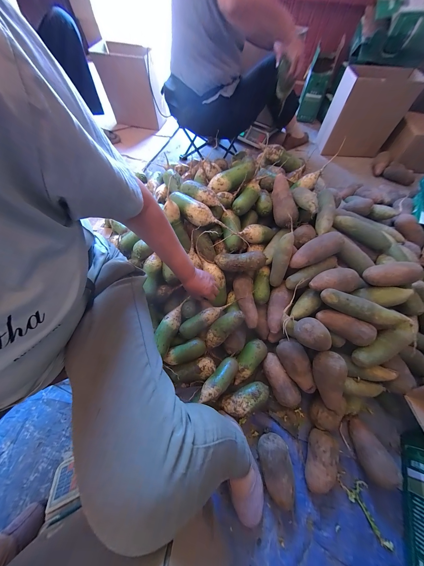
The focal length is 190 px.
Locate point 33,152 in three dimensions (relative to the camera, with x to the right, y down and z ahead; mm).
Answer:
(-119, -87, 123)

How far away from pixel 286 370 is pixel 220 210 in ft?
1.784

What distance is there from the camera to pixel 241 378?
22.43 inches

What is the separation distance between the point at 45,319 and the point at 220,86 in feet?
3.387

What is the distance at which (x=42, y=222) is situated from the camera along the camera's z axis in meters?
0.160

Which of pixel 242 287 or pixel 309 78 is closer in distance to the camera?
pixel 242 287

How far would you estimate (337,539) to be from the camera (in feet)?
1.413

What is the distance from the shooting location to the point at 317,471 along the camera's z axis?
18.03 inches

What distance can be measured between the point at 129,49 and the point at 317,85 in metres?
1.099

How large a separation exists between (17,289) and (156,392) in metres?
0.175

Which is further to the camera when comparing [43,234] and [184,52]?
[184,52]

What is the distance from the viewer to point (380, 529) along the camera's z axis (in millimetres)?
426

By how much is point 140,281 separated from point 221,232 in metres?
0.381

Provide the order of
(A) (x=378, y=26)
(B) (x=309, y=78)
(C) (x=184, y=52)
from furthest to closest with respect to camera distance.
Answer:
(B) (x=309, y=78), (A) (x=378, y=26), (C) (x=184, y=52)

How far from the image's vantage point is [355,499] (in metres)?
0.456

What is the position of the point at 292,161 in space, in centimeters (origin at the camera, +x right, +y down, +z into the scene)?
(38.4, -57.8, 88.1)

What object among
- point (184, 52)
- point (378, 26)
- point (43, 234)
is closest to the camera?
point (43, 234)

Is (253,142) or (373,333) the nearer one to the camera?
(373,333)

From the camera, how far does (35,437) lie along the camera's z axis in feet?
1.753

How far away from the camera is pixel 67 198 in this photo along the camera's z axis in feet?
0.521

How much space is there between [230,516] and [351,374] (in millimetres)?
470

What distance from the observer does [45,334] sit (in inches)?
8.02

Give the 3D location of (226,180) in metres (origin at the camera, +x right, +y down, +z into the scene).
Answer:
(0.049, -0.345, 0.623)
